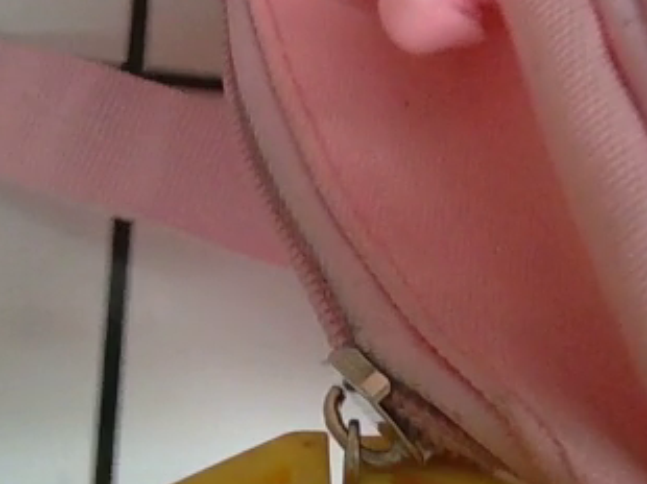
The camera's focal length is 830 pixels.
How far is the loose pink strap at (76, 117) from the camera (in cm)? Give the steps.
True size ≈ 2.7 cm
Opposite edges: (50, 196), (95, 64)
Size in the image = sqrt((95 - 50)^2 + (196 - 64)^2) = 139 px
Depth = focal length * true size / size in the image = 830 * 2.7 / 139 = 16.1 cm
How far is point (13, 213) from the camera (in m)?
0.150
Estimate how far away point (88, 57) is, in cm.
16.1
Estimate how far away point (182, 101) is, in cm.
16.3
